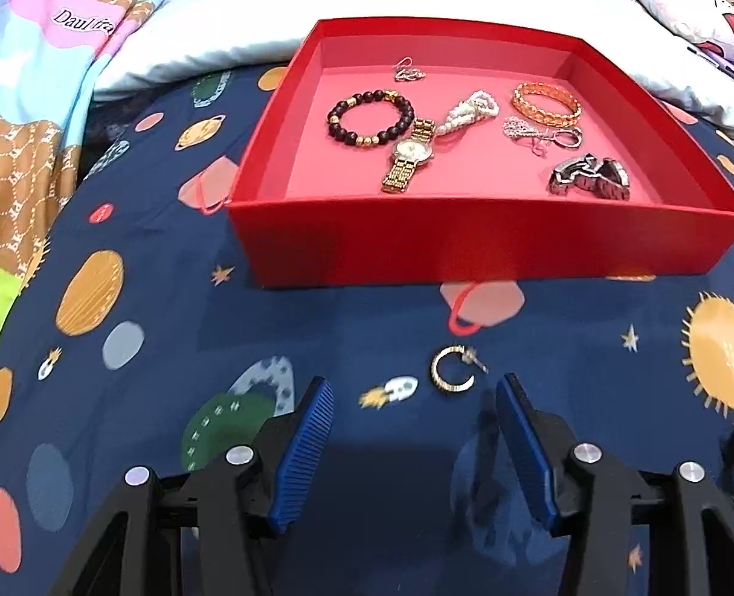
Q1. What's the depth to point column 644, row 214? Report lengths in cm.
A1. 11.1 centimeters

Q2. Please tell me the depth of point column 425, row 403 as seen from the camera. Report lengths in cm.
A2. 12.7 centimeters

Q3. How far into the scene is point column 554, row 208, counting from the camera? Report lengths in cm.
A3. 11.1 centimeters

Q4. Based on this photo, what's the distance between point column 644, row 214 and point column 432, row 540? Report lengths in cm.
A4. 14.1 centimeters

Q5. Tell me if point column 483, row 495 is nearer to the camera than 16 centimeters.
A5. yes

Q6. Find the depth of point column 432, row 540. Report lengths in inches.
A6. 4.0 inches

